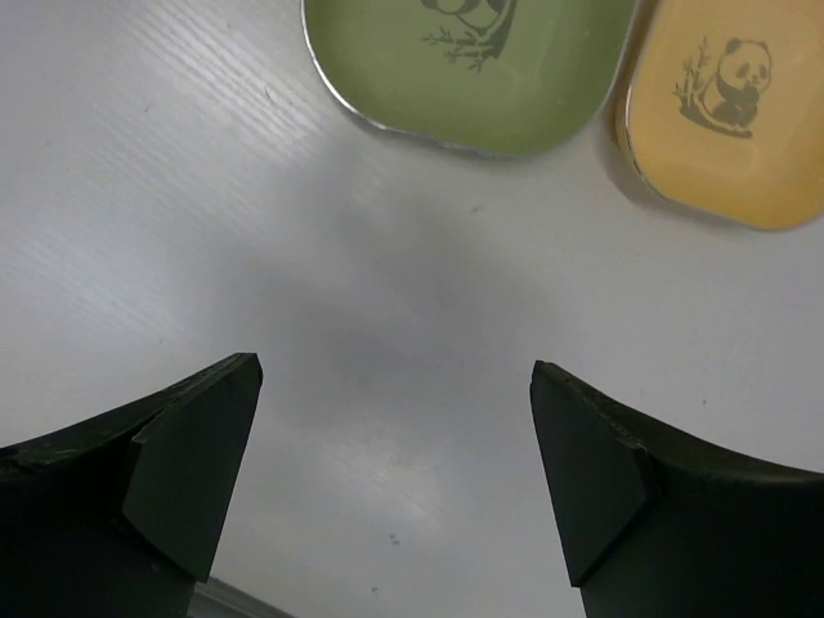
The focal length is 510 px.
Keeping the gripper fixed, to line up with it the panda-print green plate at <484, 76> would have to be pushed in this view to the left.
from the camera's view, the panda-print green plate at <484, 76> is, relative to the yellow plate at <722, 106>, on the left.
